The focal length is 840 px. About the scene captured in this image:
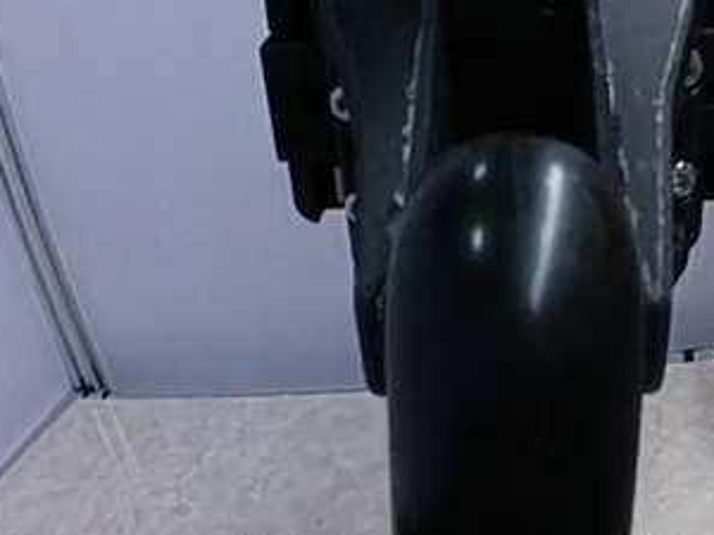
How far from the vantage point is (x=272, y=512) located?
655 mm

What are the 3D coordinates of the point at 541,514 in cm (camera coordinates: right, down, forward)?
(1.7, 2.4, 7.7)

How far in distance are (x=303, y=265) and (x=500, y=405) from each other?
0.776 metres

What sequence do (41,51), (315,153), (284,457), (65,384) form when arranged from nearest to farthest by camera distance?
(315,153), (284,457), (41,51), (65,384)

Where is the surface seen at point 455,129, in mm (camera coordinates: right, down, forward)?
(19, -26, 156)

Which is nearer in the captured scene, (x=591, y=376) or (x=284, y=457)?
(x=591, y=376)

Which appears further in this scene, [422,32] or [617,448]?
[422,32]

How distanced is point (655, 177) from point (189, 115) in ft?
2.478

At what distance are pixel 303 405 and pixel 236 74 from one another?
12.65 inches

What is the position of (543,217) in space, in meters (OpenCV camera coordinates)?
(0.017, -0.004, 0.076)

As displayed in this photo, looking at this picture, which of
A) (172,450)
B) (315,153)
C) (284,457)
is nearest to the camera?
(315,153)

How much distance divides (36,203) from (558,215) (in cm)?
92.5

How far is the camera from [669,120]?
4.17 inches

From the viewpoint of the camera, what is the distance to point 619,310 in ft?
0.252

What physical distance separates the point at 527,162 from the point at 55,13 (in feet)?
2.755

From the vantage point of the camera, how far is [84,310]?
0.963m

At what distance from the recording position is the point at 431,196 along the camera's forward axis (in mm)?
81

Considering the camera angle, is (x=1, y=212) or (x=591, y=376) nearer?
(x=591, y=376)

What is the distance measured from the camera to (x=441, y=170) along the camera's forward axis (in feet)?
0.271

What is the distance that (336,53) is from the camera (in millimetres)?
125

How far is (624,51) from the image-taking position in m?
0.114

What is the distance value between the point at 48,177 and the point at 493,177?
35.41 inches

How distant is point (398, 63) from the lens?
0.117m
